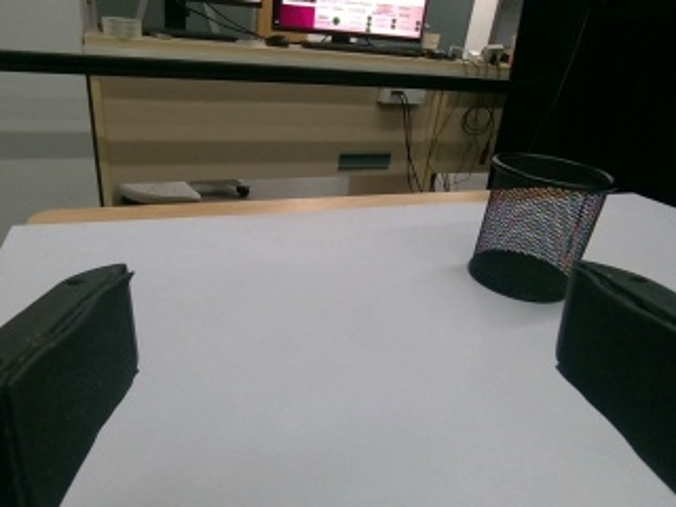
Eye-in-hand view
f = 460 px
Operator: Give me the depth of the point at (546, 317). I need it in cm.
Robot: 35.5
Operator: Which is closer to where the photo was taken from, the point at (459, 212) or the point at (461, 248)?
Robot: point at (461, 248)
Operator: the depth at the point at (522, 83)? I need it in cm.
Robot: 147.4
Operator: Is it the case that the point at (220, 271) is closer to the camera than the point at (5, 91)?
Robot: Yes
